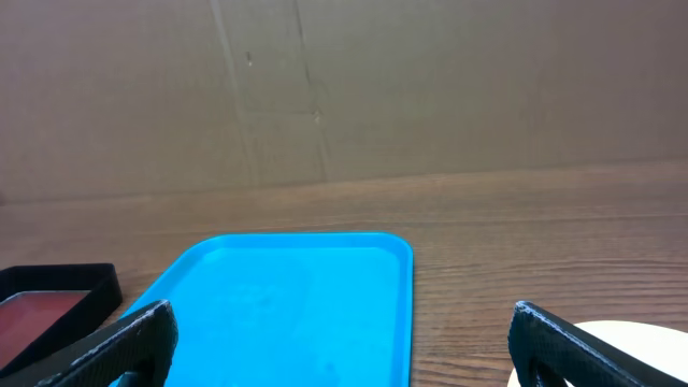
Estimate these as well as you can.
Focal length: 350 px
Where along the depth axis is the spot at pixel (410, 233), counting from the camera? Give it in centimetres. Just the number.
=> 46.4
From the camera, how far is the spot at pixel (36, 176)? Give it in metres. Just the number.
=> 0.778
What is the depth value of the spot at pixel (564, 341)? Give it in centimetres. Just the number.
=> 7.2
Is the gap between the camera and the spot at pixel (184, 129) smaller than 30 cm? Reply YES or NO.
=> NO
